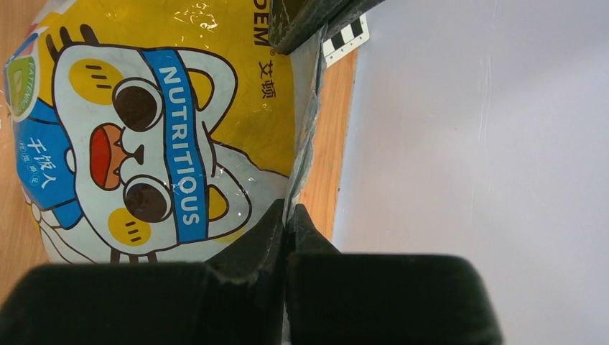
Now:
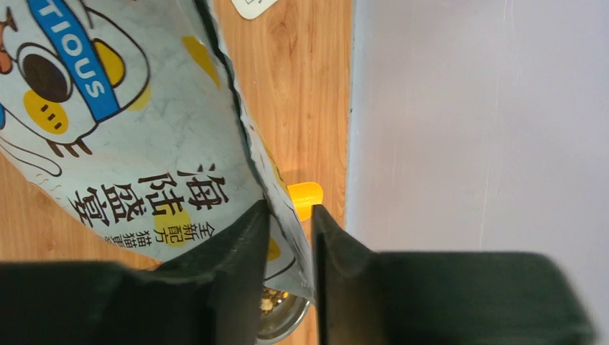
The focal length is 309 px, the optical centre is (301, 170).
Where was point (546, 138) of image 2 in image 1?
[514, 243]
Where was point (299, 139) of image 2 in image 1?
hidden
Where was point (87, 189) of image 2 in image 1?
hidden
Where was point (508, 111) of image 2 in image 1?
[482, 215]
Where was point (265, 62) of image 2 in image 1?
hidden
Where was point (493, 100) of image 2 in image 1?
[469, 203]
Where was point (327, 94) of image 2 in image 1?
[322, 175]
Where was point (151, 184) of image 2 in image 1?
hidden
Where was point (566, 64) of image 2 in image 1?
[529, 184]
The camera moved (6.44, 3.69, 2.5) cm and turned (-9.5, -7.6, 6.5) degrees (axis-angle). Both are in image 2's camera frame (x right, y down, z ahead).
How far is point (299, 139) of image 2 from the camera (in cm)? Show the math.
In image 1: hidden, so can't triangulate
Depth ≈ 50.1 cm
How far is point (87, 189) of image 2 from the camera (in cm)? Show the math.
In image 1: hidden, so can't triangulate
Depth ≈ 16.8 cm
